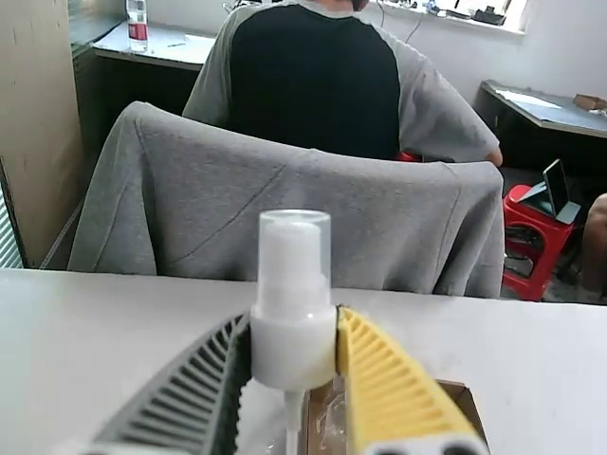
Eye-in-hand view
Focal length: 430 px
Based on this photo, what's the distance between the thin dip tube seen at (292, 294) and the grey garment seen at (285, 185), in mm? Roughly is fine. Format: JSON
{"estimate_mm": 366}

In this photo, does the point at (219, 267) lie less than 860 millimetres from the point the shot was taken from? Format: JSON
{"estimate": true}

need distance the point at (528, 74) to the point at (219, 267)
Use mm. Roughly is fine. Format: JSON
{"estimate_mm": 2114}

